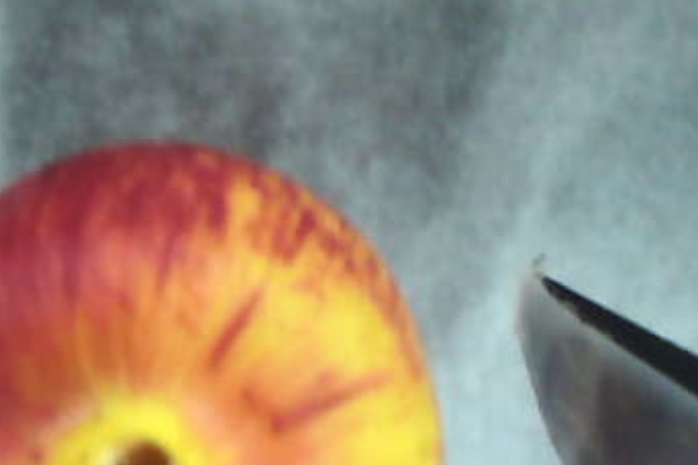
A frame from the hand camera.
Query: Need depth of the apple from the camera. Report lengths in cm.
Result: 9.4 centimetres
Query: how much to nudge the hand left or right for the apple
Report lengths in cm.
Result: 0.6 centimetres left
